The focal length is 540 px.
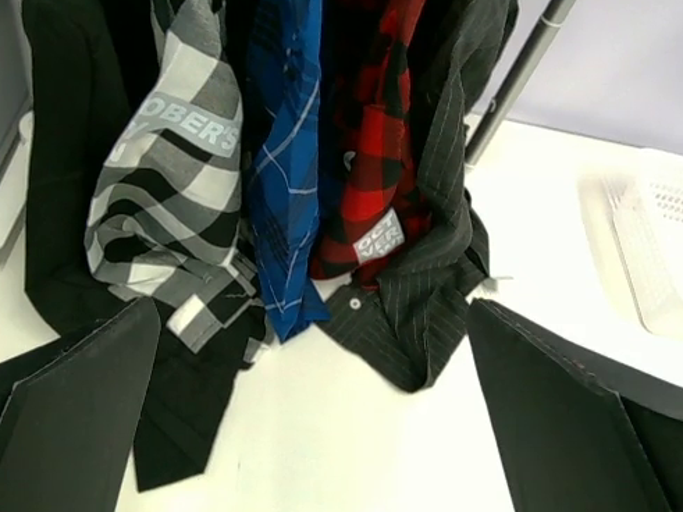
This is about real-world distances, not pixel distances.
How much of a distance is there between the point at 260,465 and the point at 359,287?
0.707 feet

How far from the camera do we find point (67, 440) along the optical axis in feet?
0.309

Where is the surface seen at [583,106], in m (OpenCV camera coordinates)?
(0.395, -0.245, 0.890)

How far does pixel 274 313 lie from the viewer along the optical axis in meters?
0.513

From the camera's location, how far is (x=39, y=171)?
1.115 feet

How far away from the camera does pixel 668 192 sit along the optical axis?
79.0 cm

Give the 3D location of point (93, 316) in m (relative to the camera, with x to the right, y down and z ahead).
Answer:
(-0.219, 0.054, 0.471)

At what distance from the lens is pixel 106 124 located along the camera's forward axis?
0.328 meters

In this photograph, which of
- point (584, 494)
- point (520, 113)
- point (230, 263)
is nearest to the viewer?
point (584, 494)

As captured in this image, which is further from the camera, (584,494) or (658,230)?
(658,230)

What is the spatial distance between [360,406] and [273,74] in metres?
0.330

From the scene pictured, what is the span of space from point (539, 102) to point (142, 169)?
71.7cm

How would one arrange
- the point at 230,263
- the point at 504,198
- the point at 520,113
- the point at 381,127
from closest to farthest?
the point at 381,127
the point at 230,263
the point at 504,198
the point at 520,113

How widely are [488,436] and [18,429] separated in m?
0.542

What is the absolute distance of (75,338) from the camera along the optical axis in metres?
0.107

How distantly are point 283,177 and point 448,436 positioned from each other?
32.3 cm

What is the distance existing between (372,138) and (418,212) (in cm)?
13.4

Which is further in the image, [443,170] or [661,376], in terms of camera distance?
[661,376]

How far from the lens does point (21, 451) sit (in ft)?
0.261

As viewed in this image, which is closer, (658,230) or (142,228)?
(142,228)

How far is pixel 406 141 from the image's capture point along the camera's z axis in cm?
41.4

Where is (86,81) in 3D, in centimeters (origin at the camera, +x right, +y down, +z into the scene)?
(-14.4, -9.9, 29.8)

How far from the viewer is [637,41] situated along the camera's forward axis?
0.787 meters
